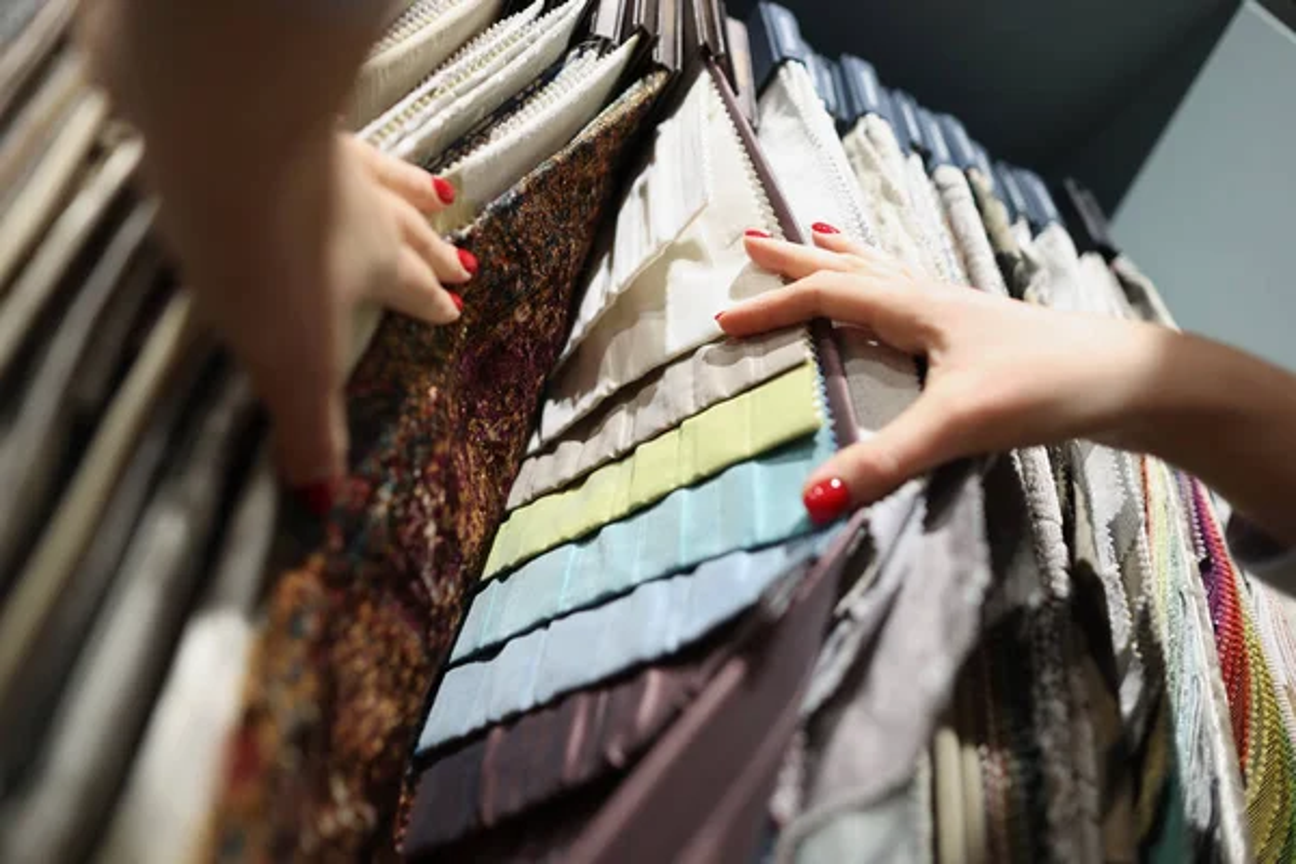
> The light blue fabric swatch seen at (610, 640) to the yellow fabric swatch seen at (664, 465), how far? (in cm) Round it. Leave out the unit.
9
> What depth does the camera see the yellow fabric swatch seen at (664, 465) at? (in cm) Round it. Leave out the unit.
45
